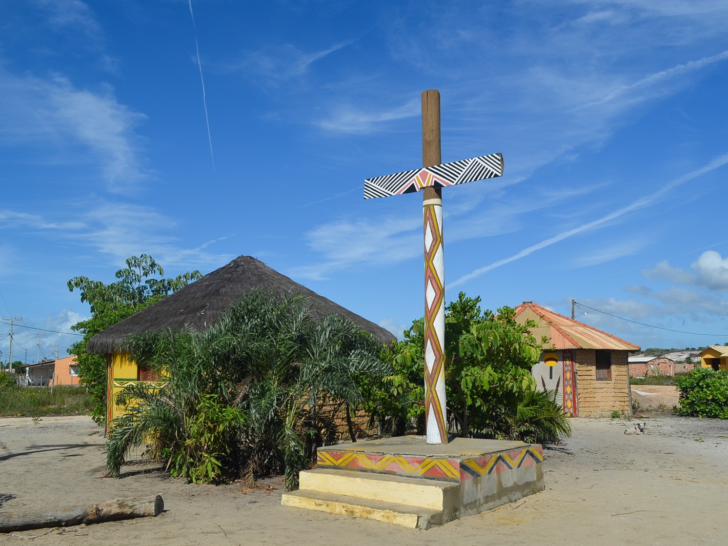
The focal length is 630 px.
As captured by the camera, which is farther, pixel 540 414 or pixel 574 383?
pixel 574 383

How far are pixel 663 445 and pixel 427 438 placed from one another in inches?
302

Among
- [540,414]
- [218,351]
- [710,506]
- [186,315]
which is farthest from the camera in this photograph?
[186,315]

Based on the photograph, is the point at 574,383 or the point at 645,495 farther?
the point at 574,383

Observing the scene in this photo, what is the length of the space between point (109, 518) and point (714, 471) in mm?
8906

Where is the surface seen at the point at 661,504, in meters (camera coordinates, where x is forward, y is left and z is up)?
(7.40, -3.51, -2.73)

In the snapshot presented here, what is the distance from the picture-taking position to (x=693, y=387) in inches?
812

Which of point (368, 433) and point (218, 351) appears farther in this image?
point (368, 433)

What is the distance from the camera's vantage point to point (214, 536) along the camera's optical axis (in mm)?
5963

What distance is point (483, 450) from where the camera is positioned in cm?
749

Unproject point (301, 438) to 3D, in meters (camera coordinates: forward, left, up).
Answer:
(8.77, 0.87, -2.30)

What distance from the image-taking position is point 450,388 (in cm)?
1047

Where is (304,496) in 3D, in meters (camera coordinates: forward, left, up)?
(7.29, 0.69, -2.58)

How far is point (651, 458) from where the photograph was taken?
1138cm

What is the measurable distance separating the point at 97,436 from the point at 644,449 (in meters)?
12.5

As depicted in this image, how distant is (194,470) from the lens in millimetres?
8728

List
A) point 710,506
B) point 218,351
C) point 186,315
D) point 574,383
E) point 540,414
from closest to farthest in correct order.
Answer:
1. point 710,506
2. point 218,351
3. point 540,414
4. point 186,315
5. point 574,383

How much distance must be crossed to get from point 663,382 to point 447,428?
139ft

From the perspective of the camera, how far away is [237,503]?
7.55 meters

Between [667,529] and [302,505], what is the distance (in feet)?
12.6

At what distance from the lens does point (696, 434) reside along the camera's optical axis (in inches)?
605

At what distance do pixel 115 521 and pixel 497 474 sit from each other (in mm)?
4223

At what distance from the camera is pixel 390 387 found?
9997 millimetres
